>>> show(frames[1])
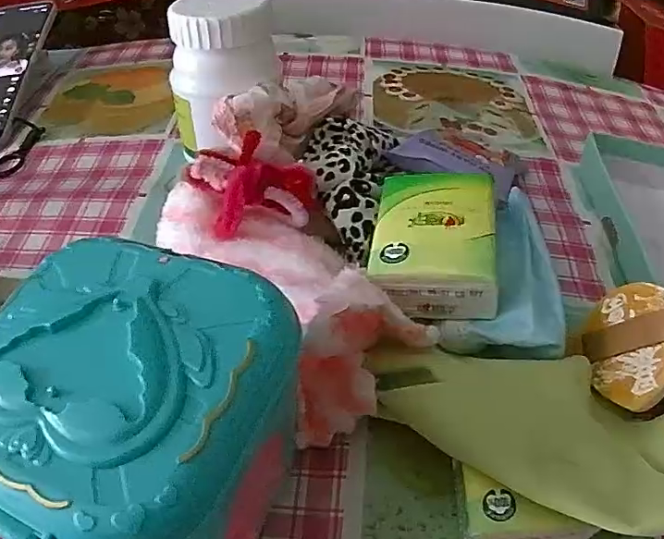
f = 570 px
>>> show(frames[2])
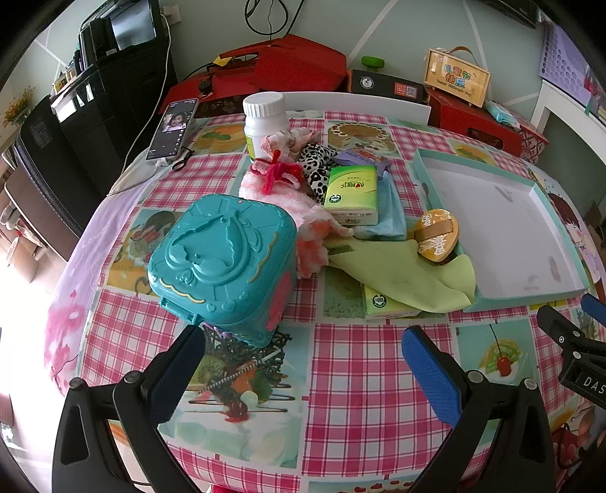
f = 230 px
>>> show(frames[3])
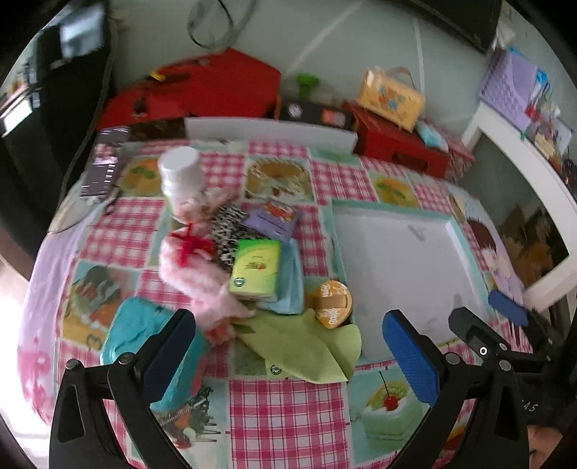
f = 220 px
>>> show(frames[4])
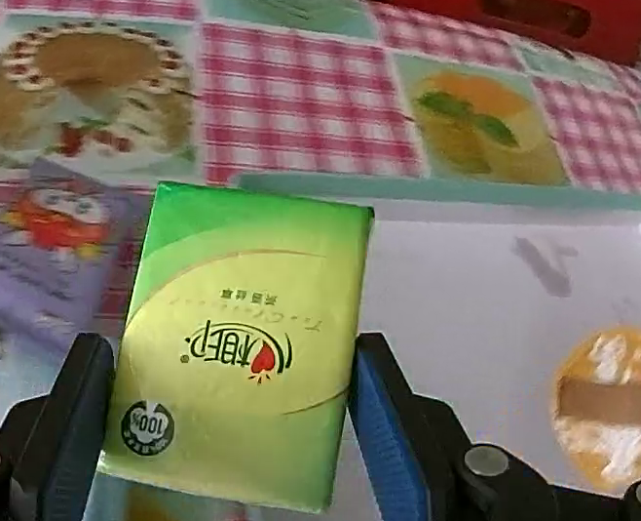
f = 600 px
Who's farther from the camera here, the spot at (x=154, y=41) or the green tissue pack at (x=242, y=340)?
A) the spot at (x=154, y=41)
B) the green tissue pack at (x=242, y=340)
A
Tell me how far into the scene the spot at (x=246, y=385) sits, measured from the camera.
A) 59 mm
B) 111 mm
B
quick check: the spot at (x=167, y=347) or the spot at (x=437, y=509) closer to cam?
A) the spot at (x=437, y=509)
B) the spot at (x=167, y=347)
A
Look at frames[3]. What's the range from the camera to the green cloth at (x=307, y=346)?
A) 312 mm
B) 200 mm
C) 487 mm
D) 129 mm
B
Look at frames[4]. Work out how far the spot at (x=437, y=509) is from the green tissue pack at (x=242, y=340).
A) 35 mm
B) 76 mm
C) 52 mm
C
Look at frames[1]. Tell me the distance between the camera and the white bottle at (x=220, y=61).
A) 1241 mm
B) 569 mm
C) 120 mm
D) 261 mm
D
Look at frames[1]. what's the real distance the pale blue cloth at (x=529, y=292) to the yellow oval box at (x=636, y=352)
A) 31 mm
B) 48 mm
B
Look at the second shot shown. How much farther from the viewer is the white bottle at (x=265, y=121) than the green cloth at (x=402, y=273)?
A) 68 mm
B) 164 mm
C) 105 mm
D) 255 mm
A
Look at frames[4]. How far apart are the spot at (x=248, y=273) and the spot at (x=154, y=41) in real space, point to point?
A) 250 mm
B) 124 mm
A
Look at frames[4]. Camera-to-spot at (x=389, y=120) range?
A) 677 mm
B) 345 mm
B
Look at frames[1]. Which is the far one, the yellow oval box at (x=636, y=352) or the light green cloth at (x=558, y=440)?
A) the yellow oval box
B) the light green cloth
A
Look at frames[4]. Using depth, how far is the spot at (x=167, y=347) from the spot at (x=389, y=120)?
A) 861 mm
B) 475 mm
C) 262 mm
C
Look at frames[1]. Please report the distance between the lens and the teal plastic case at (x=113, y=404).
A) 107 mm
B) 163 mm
A
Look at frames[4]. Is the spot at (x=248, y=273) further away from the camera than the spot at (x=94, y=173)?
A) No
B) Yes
A
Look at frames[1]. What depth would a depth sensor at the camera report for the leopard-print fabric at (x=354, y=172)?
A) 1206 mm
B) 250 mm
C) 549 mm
B
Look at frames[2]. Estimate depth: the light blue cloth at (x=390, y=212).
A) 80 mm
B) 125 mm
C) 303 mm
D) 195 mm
D
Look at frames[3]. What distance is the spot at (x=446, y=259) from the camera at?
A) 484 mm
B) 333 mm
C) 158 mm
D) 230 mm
B
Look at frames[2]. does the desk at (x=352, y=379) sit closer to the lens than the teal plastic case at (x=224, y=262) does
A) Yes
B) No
B
